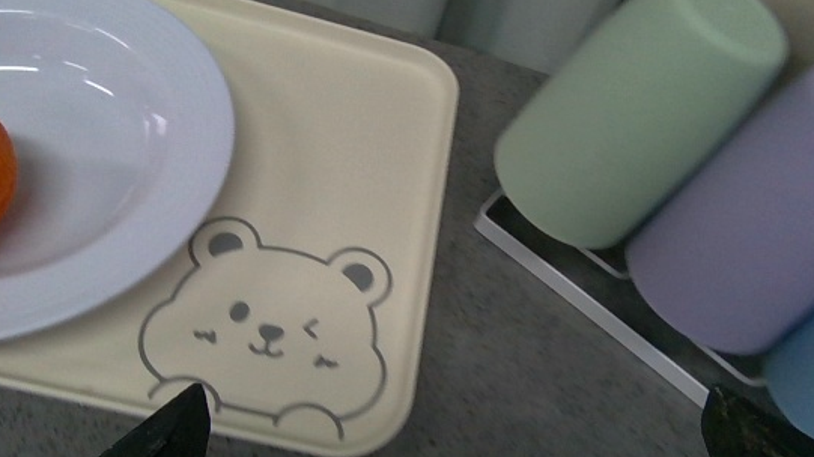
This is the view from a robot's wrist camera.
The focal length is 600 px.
**Question:** Where's the plate near column 110, row 96 relative to the claw, left or right?
**Answer:** left

**Question:** Would moving the gripper 0.1 meters in its pointing direction leave it still before the plate near column 110, row 96? Reply YES or NO.
**Answer:** YES

